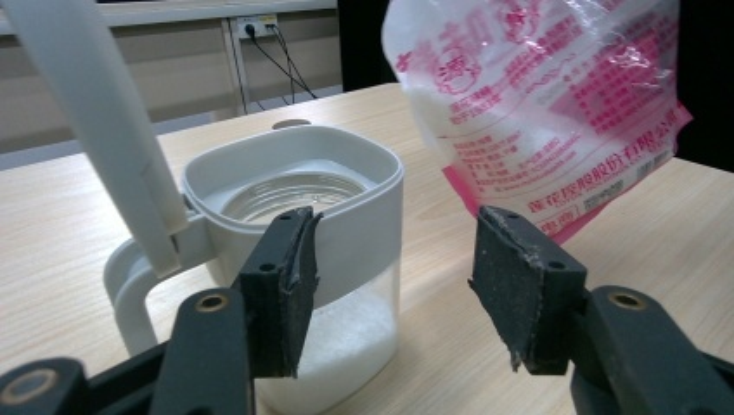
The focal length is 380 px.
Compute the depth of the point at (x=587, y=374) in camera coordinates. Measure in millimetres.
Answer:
68 mm.
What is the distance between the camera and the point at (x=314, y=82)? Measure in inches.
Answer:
65.9 in.
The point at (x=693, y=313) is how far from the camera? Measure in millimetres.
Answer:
209 mm.
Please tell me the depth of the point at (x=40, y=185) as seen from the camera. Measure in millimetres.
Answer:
356 mm.
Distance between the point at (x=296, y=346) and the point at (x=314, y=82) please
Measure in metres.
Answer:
1.714 m.
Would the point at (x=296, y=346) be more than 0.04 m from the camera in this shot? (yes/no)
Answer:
Yes.
